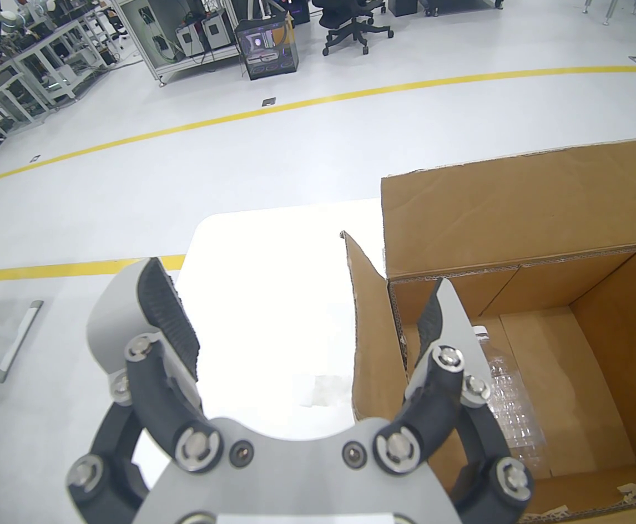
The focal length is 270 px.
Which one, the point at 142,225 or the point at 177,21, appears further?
the point at 177,21

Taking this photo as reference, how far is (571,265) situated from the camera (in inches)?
12.42

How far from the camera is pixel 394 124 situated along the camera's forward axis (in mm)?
1786

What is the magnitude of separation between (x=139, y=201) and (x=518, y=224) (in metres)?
2.11

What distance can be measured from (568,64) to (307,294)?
9.490 ft

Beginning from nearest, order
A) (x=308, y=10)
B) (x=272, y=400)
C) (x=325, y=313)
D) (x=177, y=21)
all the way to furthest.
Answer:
(x=272, y=400)
(x=325, y=313)
(x=177, y=21)
(x=308, y=10)

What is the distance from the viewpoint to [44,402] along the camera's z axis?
1.07 m

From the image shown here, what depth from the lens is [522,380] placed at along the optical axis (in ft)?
1.22

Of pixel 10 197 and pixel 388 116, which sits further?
pixel 10 197

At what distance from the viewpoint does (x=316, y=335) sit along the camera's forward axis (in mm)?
459

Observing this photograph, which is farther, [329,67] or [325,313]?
[329,67]

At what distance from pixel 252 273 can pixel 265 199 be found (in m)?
1.11

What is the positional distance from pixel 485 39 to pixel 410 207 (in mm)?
3137

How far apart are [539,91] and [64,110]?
517.7cm

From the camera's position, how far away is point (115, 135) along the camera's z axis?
7.863ft

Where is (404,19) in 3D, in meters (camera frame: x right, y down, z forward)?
(0.940, -2.628, 2.824)

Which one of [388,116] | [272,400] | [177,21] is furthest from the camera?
[177,21]

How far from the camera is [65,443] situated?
962 millimetres

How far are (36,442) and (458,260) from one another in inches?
68.99

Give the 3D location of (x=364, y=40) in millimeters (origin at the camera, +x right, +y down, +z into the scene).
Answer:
(439, -2062, 2446)

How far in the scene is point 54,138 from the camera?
2675mm

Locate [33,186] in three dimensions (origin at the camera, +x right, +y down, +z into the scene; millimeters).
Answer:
(-2661, -716, 2164)

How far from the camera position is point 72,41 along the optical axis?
3440mm
